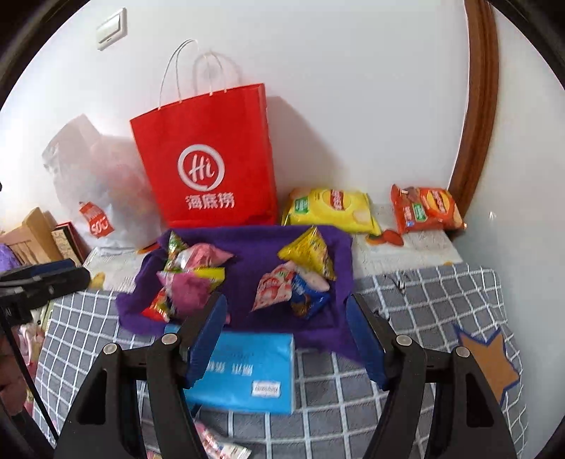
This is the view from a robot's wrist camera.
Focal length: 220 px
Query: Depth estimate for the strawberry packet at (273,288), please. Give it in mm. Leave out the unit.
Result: 284
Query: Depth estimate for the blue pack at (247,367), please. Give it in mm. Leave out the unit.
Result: 184
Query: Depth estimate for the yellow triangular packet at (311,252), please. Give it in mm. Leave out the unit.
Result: 302
